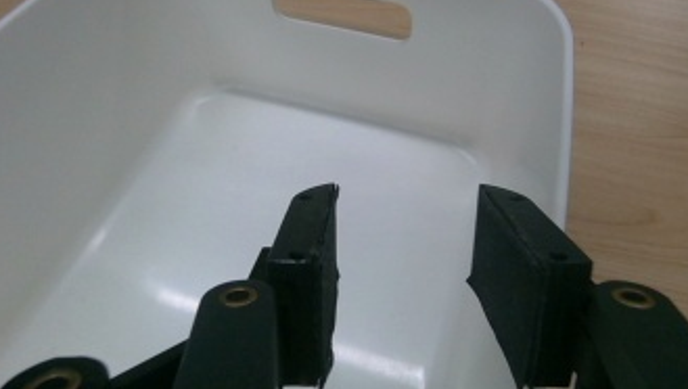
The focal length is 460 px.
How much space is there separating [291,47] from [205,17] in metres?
0.050

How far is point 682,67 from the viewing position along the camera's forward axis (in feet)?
0.891

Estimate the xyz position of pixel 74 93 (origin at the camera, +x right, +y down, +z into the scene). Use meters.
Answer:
(-0.123, -0.046, 0.212)

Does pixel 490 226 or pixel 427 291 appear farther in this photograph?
pixel 427 291

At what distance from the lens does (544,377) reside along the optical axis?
7.5 cm

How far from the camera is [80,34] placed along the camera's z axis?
0.209 m

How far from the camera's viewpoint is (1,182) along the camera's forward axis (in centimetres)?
19.2

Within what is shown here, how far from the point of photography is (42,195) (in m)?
0.209

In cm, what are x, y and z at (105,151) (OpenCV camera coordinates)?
(-12.0, -2.2, 23.4)

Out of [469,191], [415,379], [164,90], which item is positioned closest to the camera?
[415,379]

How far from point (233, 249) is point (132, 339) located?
5.7cm

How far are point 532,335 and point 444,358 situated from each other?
12.7 cm

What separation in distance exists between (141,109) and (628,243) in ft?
0.848

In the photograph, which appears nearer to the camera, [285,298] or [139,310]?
[285,298]

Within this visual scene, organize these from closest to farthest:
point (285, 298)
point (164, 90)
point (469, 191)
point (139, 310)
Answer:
1. point (285, 298)
2. point (139, 310)
3. point (469, 191)
4. point (164, 90)

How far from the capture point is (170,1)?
24.2 centimetres

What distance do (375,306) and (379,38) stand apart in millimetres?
131

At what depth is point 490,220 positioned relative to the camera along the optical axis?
92mm

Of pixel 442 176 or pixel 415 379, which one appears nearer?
pixel 415 379

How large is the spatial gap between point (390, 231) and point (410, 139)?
60 mm

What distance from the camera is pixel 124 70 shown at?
0.233 meters

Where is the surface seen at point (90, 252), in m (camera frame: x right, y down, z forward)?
(-0.124, 0.028, 0.229)

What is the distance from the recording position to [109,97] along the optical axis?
23.0cm
